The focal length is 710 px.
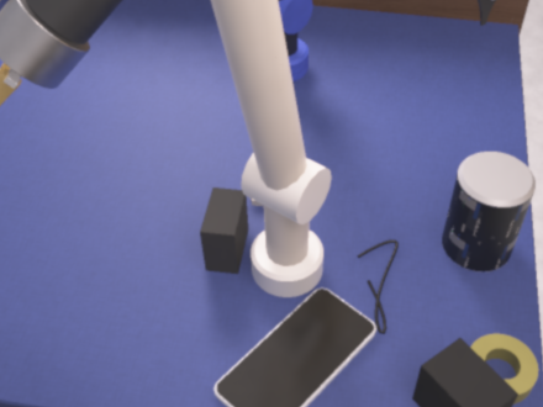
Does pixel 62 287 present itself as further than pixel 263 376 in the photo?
Yes

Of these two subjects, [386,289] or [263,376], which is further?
[386,289]

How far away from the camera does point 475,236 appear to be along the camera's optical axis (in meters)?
0.696

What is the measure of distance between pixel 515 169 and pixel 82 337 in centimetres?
45.1

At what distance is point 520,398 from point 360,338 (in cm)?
15.2

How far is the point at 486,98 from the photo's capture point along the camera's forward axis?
0.925m

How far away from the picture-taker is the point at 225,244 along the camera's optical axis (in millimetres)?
709

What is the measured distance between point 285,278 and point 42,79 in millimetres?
290

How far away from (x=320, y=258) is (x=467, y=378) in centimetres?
19.1

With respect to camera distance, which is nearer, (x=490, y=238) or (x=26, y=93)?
(x=490, y=238)

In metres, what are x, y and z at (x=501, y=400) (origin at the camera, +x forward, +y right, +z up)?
(0.575, 0.188, -0.160)

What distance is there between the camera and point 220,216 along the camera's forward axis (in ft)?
2.337

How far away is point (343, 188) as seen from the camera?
823 mm

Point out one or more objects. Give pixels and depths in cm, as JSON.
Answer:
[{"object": "can", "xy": [486, 210], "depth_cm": 66.5}, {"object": "box", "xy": [463, 396], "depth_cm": 57.8}]

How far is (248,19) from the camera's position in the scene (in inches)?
17.82

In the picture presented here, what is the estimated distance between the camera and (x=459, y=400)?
1.891ft

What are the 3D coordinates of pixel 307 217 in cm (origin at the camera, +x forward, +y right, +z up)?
(64.4, 3.3, -1.3)

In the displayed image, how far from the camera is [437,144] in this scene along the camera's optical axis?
0.868 metres
